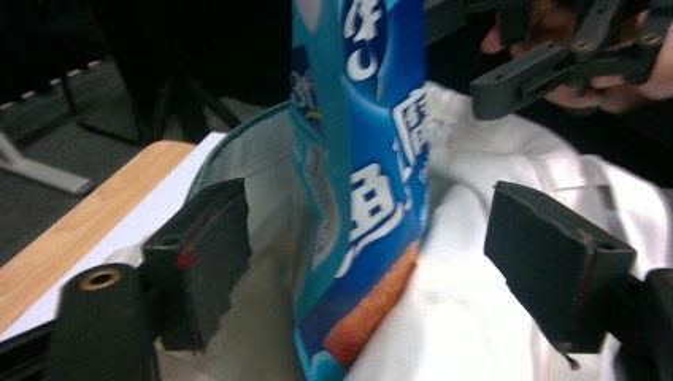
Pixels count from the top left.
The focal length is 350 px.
With the blue snack bag at (361, 159) set to zero depth, the spot at pixel (107, 105) sits at 156cm.
Weighing the spot at pixel (597, 99) against the spot at pixel (583, 51) for camera distance, the nearer is the spot at pixel (583, 51).
The 3D distance between the spot at pixel (538, 126) and the blue snack bag at (361, 159) comes to 20cm.
Ranking the spot at pixel (538, 126) and the spot at pixel (497, 272) by depth, the farther comes out as the spot at pixel (538, 126).
The spot at pixel (489, 329) and the spot at pixel (519, 132) differ in depth, and the closer of them is the spot at pixel (489, 329).
The distance from the spot at pixel (489, 329) to the spot at pixel (597, 99) is 17cm.
